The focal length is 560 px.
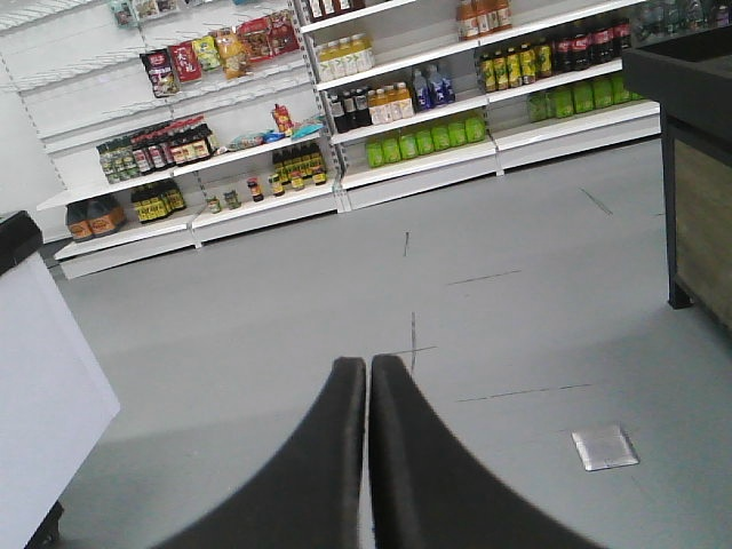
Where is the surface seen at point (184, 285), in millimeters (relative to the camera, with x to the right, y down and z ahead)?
(-912, 147, 2916)

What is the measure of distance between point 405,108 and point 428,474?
3.17 meters

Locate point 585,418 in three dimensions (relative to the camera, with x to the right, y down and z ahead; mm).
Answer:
(538, 391, 1381)

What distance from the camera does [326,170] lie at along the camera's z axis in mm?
3579

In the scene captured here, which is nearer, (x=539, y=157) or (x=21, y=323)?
(x=21, y=323)

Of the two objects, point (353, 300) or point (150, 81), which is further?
point (150, 81)

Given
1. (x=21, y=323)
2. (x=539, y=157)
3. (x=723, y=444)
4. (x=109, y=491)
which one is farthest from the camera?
(x=539, y=157)

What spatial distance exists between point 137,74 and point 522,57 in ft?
7.36

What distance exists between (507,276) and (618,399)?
757 mm

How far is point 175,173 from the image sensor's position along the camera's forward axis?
3338 mm

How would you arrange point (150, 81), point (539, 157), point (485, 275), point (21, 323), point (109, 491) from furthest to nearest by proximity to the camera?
point (150, 81) → point (539, 157) → point (485, 275) → point (109, 491) → point (21, 323)

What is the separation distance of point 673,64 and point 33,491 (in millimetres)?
1529

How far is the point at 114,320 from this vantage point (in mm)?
2718

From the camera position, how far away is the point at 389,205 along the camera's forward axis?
125.52 inches

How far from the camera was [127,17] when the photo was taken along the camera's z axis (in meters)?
3.29

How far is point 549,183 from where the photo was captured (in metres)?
2.85

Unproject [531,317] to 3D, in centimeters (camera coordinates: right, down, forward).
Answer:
(54.1, 19.5, 182.5)

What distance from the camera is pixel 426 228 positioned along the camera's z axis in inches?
108.43

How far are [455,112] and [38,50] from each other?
8.189 feet

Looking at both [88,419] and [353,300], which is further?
[353,300]

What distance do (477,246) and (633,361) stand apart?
97.3 cm

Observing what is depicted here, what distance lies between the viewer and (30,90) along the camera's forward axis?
3.52 meters

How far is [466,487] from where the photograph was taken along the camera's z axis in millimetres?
72
